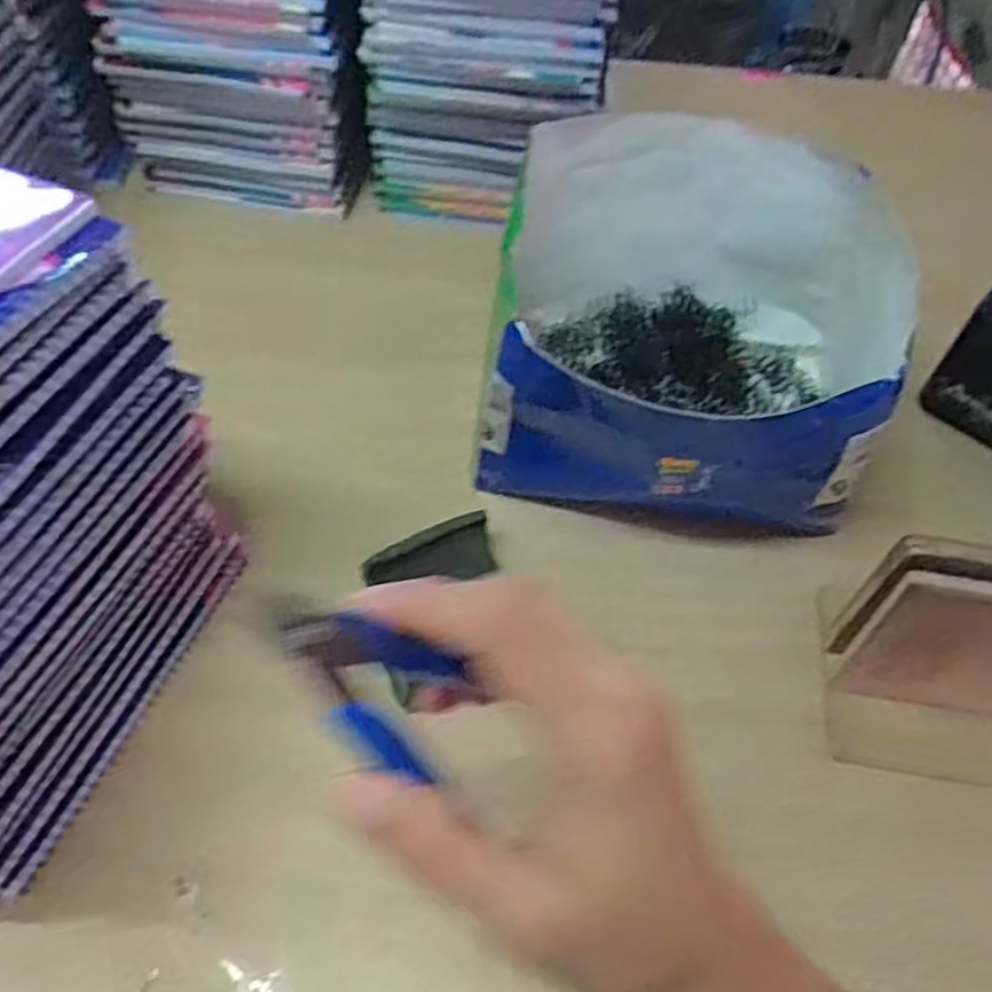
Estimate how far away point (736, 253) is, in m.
0.432
